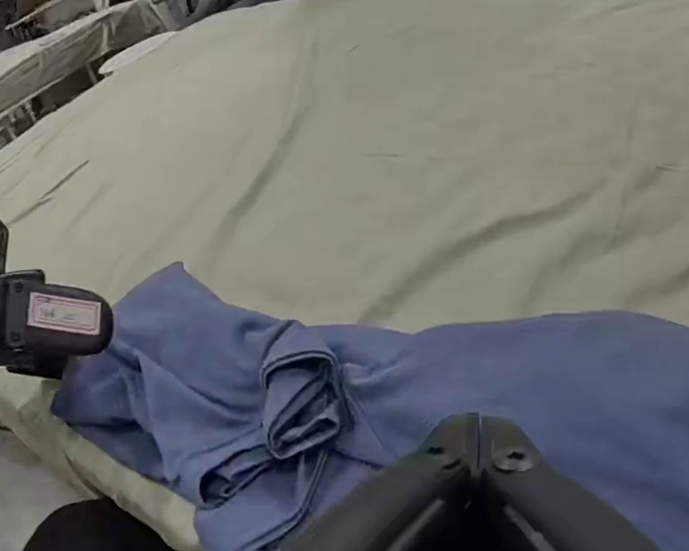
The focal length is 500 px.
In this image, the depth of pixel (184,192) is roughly 51.9 centimeters.
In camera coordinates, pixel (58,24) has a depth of 280.5 centimeters.
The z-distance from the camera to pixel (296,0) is 120.3 centimeters.
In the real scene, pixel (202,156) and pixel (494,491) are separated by 55.2 centimeters, point to point.
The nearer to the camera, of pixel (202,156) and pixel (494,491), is pixel (494,491).
